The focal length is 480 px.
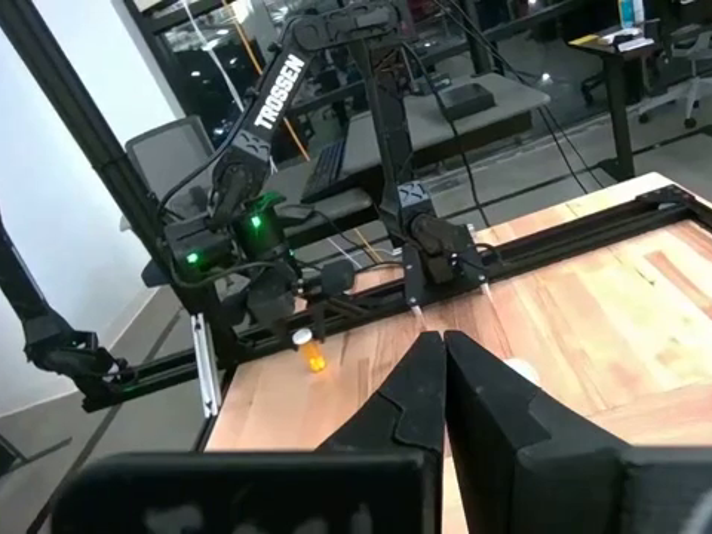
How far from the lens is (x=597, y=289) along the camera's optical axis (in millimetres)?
596

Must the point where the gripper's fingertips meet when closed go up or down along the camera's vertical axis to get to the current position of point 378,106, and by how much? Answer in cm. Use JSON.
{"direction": "up", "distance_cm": 22.6}

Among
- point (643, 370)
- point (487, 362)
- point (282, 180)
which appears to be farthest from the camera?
point (282, 180)

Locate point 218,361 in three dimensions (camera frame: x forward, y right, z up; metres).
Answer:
(0.789, -0.216, -0.150)

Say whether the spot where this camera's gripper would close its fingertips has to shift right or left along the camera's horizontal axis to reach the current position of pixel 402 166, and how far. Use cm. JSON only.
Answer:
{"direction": "right", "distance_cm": 4.4}

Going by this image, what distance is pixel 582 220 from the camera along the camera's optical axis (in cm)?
73.2

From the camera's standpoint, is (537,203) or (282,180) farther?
(537,203)

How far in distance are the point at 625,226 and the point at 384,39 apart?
429 millimetres

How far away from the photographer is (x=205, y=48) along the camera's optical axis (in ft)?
11.456

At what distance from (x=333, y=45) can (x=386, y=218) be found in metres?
0.239

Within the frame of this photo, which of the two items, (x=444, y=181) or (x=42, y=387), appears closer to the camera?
(x=42, y=387)

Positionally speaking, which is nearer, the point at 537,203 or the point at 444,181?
the point at 537,203

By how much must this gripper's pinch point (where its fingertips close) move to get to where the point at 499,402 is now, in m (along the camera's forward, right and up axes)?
(-0.039, 0.000, -0.001)

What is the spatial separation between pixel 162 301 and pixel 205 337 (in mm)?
2915

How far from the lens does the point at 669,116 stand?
10.094 ft

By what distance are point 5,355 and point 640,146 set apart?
3.912 meters

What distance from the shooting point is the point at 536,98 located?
985 millimetres

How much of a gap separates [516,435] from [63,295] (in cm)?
321.7

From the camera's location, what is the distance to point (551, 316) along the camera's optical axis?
1.928 feet

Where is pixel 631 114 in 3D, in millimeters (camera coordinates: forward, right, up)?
(3199, 1938, 1072)

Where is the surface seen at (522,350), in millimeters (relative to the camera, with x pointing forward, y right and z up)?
(557, 199, -100)

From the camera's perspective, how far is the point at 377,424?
63mm

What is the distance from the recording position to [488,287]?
2.293ft

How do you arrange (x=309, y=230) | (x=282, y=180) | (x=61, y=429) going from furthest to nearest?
(x=61, y=429) > (x=282, y=180) > (x=309, y=230)

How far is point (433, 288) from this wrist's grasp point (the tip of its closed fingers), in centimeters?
61.8

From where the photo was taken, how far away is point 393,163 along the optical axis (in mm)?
650

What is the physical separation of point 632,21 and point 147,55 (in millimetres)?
3137
